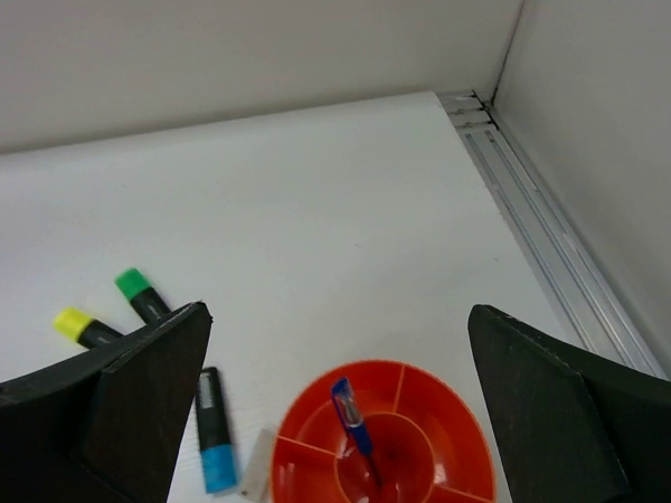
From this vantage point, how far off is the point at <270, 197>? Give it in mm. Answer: Approximately 531 mm.
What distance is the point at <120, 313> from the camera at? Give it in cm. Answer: Approximately 44.8 cm.
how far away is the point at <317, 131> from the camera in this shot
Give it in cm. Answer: Approximately 59.3 cm.
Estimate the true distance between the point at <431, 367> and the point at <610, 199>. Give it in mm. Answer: Approximately 292 mm.
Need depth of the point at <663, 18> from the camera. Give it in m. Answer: Approximately 0.397 m.
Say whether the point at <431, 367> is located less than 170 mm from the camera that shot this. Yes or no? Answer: No.
